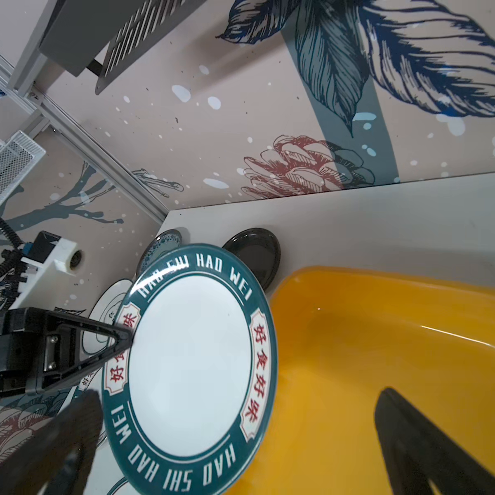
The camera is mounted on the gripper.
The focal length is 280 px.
teleop check: sideways distance from claw to the black plate seen at [254, 252] in inches?
Answer: 1.0 inches to the right
